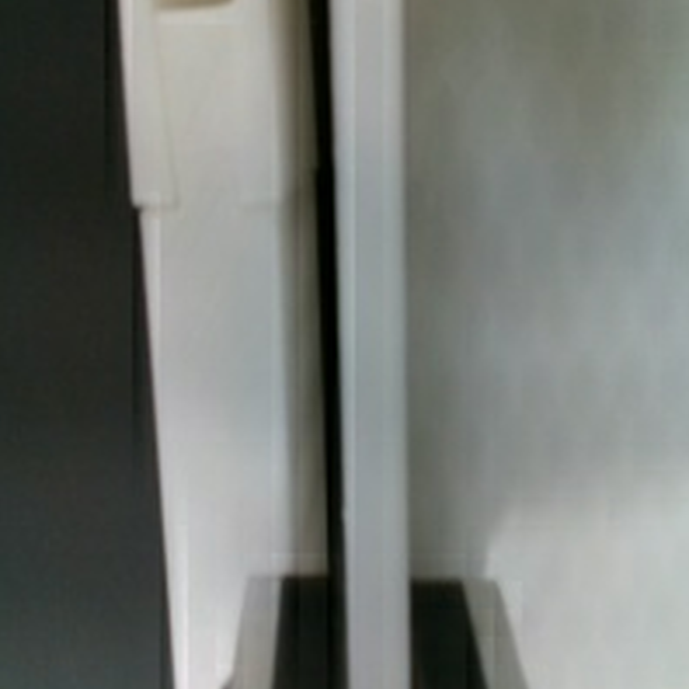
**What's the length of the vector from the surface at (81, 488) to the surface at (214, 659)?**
1.9 inches.

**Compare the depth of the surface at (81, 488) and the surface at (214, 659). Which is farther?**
The surface at (81, 488).

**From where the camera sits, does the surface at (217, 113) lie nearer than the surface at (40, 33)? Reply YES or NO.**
YES.

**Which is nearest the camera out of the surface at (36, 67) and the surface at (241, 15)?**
The surface at (241, 15).

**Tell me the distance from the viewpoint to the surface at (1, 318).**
4.6 inches.

